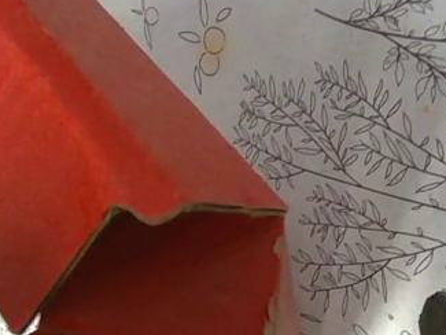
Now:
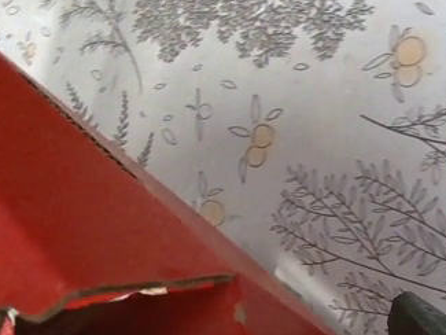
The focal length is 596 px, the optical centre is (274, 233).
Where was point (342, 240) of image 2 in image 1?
[306, 152]
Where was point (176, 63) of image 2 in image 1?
out of view
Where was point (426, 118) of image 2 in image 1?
[385, 9]
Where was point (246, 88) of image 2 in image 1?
out of view
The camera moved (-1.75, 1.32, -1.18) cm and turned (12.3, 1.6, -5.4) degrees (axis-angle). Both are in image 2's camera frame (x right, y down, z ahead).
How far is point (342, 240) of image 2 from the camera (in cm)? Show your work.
Same point in image 1: (306, 152)
Lens distortion: small
With the camera's turn undone = (306, 152) rotated by (-12.3, -1.6, 5.4) degrees = (291, 283)
Disparity in x = 291 - 342 = -51 px
Pixels from centre = 291 - 274 = 17 px
Depth = (focal length * move right - pixels from centre * move ahead) / disparity = (596 * (-1.75) - 17 * (-1.18)) / (-51) = (-1043 - (-20.06)) / (-51) = -1022.94 / (-51) = 20.1 cm
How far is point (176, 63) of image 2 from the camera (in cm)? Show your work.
Same point in image 1: out of view, so can't triangulate
Estimated depth ~ 24.9 cm
